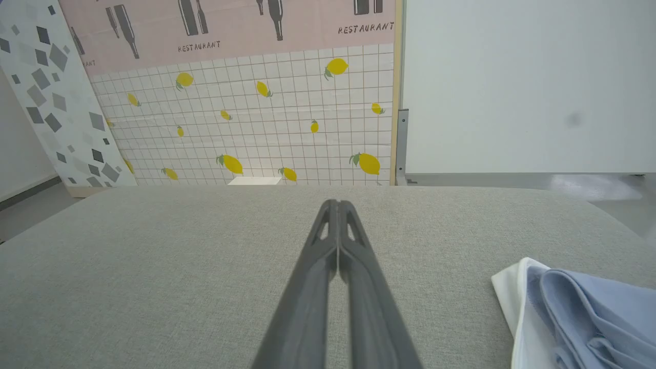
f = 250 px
the surface at column 404, row 267 depth (cm):
29
the surface at column 490, row 281 depth (cm):
27
the surface at column 137, row 113 depth (cm):
107
the surface at column 99, row 276 depth (cm):
32
the surface at column 301, row 19 depth (cm):
81
